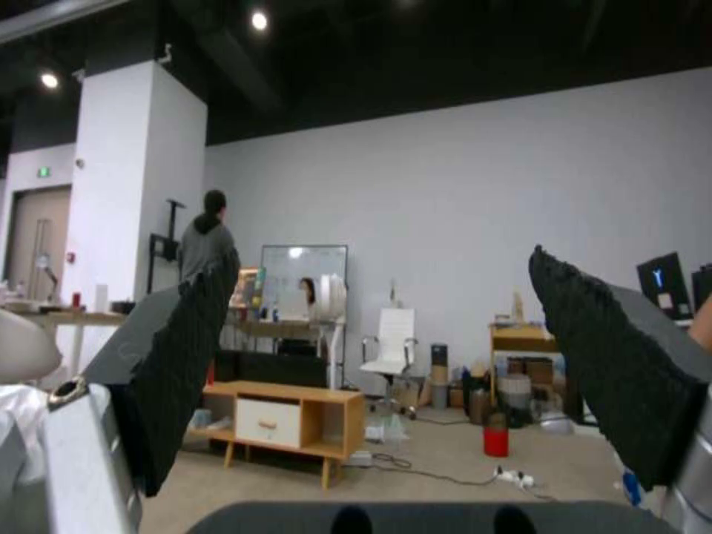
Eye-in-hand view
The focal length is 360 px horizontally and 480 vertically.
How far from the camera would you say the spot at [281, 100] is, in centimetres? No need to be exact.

541 centimetres

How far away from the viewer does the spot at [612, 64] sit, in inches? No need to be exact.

161 inches

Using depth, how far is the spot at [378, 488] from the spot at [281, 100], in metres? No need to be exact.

4.58 metres

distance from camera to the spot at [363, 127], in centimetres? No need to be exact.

508 centimetres

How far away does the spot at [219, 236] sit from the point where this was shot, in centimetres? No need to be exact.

310 centimetres

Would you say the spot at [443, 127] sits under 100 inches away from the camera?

no

